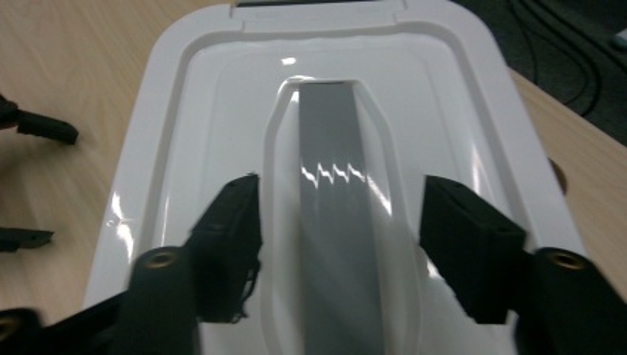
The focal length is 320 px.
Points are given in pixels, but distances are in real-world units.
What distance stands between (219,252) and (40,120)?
291 mm

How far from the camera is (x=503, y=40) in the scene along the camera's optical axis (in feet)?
3.984

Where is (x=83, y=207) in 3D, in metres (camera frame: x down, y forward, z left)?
(0.025, 0.266, 0.191)

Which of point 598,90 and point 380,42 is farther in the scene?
point 598,90

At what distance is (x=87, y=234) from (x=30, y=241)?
35 mm

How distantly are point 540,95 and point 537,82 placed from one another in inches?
40.65

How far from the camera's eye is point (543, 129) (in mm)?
291

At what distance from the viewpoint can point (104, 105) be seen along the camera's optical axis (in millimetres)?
312

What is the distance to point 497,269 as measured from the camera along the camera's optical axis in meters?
0.069

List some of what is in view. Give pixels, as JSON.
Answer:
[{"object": "grey handle", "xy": [334, 200]}]

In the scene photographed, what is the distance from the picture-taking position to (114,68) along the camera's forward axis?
0.333 metres

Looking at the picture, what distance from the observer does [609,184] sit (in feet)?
0.874

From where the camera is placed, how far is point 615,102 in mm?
1078

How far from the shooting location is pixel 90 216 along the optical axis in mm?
262

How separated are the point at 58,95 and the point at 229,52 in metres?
0.242

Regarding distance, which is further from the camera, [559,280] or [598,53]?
[598,53]

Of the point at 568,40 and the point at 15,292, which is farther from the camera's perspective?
the point at 568,40

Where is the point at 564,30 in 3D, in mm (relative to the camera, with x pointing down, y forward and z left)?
(-571, 1228, -972)
